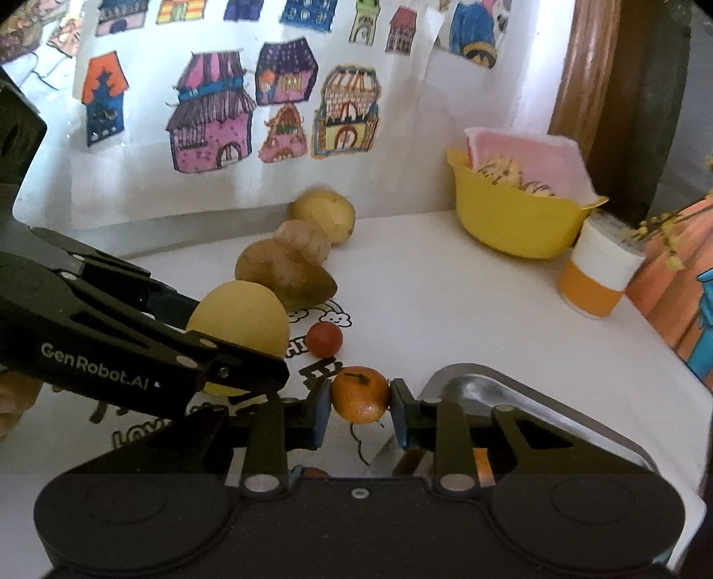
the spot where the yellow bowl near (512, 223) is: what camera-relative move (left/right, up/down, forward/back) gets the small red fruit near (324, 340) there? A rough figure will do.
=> Right: 19 cm, up: 11 cm and forward: 12 cm.
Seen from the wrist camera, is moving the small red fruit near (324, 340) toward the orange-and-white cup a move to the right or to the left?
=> Right.
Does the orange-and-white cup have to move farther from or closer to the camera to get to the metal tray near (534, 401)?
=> Closer.
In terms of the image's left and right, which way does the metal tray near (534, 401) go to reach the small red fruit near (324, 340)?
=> Left.
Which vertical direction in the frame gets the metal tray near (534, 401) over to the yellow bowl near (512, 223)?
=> Up.
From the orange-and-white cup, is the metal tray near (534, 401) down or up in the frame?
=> Down.
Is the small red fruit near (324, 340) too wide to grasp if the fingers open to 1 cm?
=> Yes.
